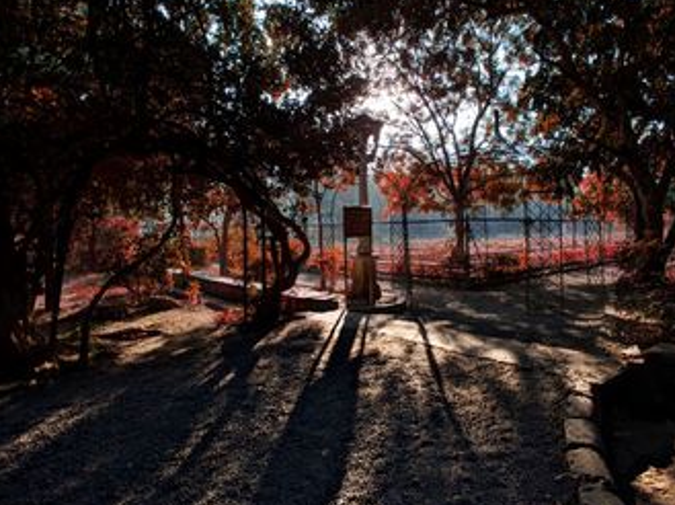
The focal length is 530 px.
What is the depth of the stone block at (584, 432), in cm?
394.5
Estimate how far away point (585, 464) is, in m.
3.47
